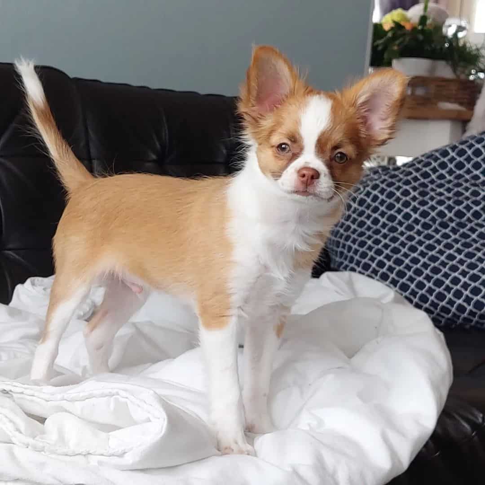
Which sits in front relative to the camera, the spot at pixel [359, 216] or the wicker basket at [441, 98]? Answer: The spot at pixel [359, 216]
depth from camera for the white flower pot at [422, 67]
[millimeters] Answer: About 3356 millimeters
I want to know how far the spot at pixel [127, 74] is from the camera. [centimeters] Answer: About 274.3 centimeters
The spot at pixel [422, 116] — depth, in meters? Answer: About 3.273 meters
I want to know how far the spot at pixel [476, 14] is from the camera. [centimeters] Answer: About 365.5 centimeters
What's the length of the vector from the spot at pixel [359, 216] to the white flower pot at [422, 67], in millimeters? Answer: About 1100 millimeters
